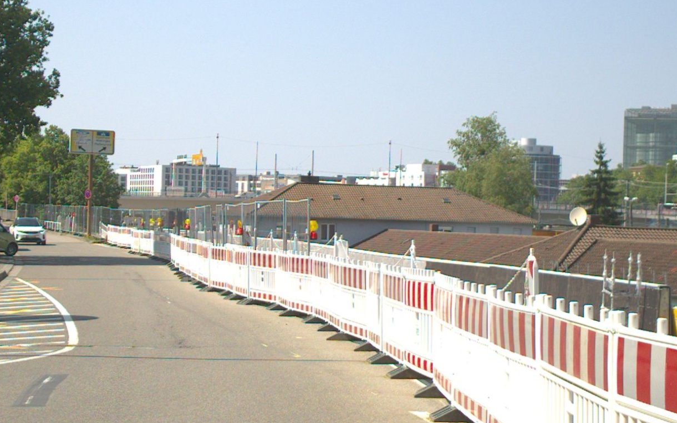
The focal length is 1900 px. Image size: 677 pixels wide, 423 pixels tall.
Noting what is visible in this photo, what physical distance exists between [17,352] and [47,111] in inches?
1926

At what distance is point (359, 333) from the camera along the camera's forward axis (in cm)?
2555

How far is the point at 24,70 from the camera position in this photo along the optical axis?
70.2 meters

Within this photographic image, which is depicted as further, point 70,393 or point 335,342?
point 335,342

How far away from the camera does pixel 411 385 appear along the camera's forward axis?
721 inches

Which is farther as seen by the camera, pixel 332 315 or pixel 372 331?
pixel 332 315

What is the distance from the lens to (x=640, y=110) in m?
7.65

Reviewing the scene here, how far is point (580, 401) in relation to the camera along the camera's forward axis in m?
9.59

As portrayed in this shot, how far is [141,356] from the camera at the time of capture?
2174cm

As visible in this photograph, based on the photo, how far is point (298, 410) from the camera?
15.6 metres

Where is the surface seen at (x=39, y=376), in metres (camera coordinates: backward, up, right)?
(-19.04, -1.65, -3.02)

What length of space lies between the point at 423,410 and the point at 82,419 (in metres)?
2.89

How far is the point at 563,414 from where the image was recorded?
10.1 m

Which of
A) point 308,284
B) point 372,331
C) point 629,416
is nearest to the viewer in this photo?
point 629,416

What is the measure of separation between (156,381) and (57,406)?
2.69 m

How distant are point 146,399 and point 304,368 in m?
4.06

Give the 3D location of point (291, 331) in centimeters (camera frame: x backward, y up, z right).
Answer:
(-2747, -172, -67)

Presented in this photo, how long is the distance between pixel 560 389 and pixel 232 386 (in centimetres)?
804

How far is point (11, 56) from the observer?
69923mm

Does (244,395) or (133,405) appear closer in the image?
(133,405)

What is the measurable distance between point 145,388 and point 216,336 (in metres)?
8.32

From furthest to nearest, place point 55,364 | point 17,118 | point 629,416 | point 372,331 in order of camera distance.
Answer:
point 17,118, point 372,331, point 55,364, point 629,416

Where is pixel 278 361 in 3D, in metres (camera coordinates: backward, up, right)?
(-21.18, -1.67, -0.67)
